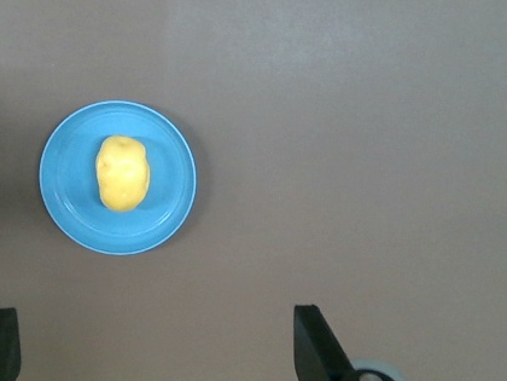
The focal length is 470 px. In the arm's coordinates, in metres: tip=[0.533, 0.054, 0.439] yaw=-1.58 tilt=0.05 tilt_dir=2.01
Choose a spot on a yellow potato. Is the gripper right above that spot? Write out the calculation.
Yellow potato: pixel (121, 160)
Going straight down, the gripper lands at: (191, 143)
Error right in the image ≈ -0.081 m
Error up in the image ≈ -0.012 m
Image right, in the arm's axes = (cos(yaw), sin(yaw)) = (cos(-1.58), sin(-1.58)) = (-0.009, -1.000)
Image up, in the arm's axes = (-sin(yaw), cos(yaw)) = (1.000, -0.009)
Move = error right · image right + error up · image up = -0.081 · (-0.009, -1.000) + (-0.012) · (1.000, -0.009) = (-0.011, 0.081) m
Goal = tip + move = (0.533, 0.054) + (-0.011, 0.081) = (0.522, 0.135) m
Distance to move = √((-0.011)² + 0.081²) = 0.082 m
Lined up (within 0.02 m)? 0.082 ≥ 0.02, so no
